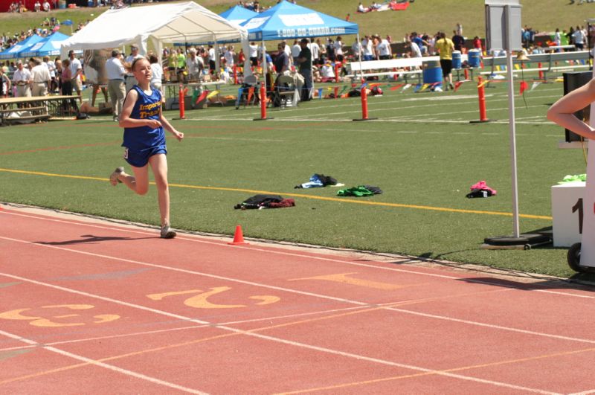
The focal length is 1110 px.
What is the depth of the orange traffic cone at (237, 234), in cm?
1230.5
